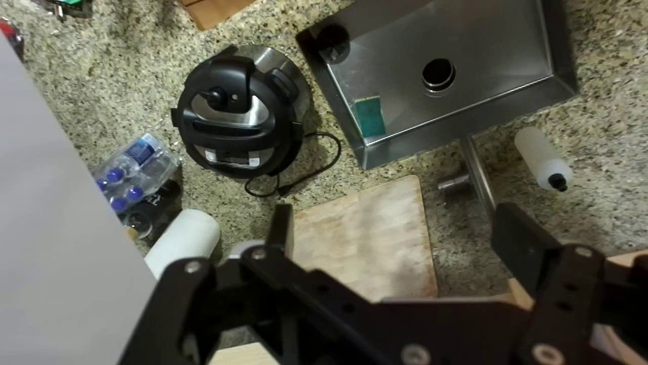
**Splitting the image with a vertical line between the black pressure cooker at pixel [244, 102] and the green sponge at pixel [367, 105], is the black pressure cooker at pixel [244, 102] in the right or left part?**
Left.

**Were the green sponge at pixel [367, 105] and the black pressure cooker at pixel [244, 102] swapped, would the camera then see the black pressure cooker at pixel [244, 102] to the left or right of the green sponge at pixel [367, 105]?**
Right.

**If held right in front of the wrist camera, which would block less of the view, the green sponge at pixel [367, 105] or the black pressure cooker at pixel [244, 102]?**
The green sponge.

